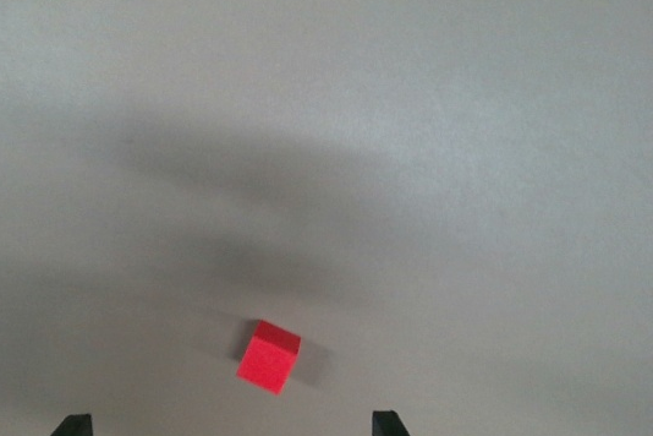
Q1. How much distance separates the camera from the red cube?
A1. Approx. 0.34 m.

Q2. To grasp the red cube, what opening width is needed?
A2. Approx. 0.04 m.

